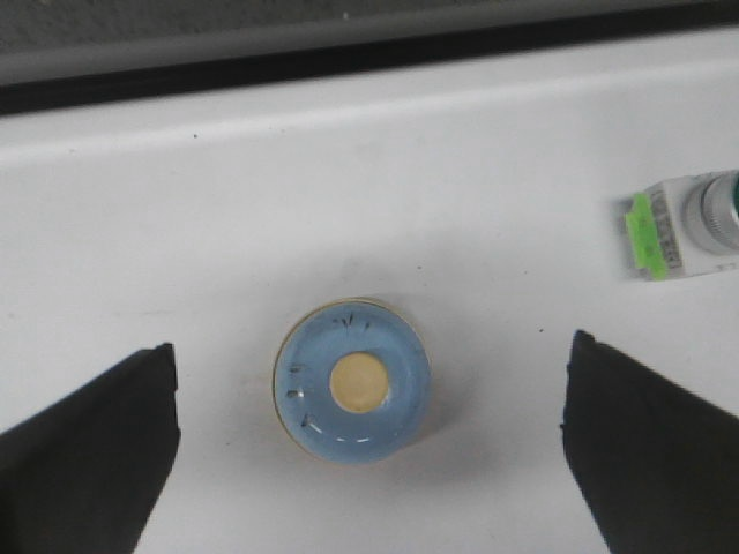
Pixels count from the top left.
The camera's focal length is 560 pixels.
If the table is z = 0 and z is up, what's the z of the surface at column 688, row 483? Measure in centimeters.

It's 16.9 cm up.

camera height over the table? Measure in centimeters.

The camera is at 24.0 cm.

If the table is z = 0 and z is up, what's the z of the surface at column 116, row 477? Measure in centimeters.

It's 15.3 cm up.

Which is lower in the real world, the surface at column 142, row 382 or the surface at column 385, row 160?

It's the surface at column 385, row 160.

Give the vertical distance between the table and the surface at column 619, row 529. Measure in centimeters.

Its height is 15.4 cm.

